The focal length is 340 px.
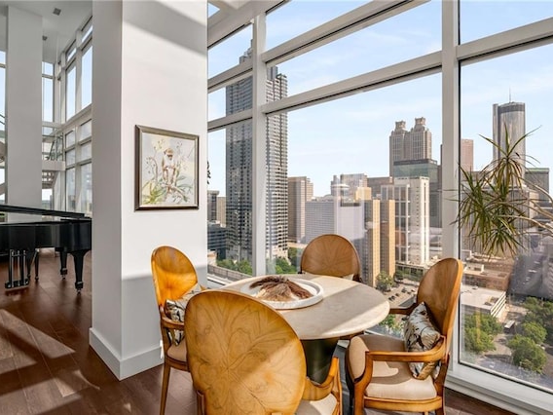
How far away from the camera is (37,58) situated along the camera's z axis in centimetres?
736

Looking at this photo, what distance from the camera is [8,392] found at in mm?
2405

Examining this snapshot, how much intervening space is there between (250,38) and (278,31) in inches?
18.1

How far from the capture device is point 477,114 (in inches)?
97.4

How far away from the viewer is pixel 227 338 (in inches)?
46.1

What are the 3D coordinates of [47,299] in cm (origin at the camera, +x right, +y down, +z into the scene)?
(-310, 124, 453)

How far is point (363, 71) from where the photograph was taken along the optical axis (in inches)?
121

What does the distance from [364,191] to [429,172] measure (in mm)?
609

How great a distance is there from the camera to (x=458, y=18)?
2502 millimetres

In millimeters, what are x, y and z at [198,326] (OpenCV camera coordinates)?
(-289, 440, 1238)

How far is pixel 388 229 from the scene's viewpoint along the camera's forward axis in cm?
297

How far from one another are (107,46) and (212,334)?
108 inches

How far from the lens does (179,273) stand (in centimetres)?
236

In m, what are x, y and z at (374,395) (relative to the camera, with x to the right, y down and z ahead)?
(0.47, 0.90, 1.62)

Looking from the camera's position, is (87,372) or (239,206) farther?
(239,206)

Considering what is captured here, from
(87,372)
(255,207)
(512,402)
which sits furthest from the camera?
(255,207)

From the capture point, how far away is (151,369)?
9.02ft

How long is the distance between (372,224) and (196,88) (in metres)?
2.06

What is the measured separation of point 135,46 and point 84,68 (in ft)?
23.1

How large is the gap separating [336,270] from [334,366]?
147 centimetres

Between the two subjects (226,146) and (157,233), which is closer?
(157,233)

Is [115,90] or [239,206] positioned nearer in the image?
[115,90]

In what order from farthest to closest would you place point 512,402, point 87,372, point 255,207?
1. point 255,207
2. point 87,372
3. point 512,402
